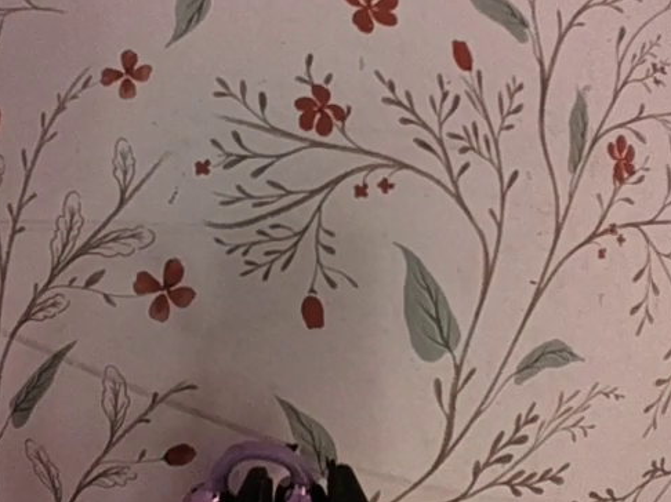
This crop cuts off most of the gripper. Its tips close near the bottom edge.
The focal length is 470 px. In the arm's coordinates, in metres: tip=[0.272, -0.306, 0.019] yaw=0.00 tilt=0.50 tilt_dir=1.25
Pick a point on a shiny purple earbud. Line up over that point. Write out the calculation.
Shiny purple earbud: at (300, 499)
Where the gripper would land: (288, 452)
Offset right in the image: about -0.002 m
Offset up in the image: about 0.004 m
Image right, in the arm's axes = (cos(yaw), sin(yaw)) = (cos(0.00), sin(0.00)) = (1.000, 0.000)
Image up, in the arm's axes = (-sin(yaw), cos(yaw)) = (0.000, 1.000)
Move = offset right * image right + offset up * image up = -0.002 * (1.000, 0.000) + 0.004 * (0.000, 1.000) = (-0.002, 0.004) m
Goal = tip + move = (0.272, -0.306) + (-0.002, 0.004) = (0.270, -0.302) m
Length of the move = sqrt((-0.002)^2 + 0.004^2) = 0.004 m
Lined up to begin with (within 0.02 m)? 0.004 < 0.02, so yes
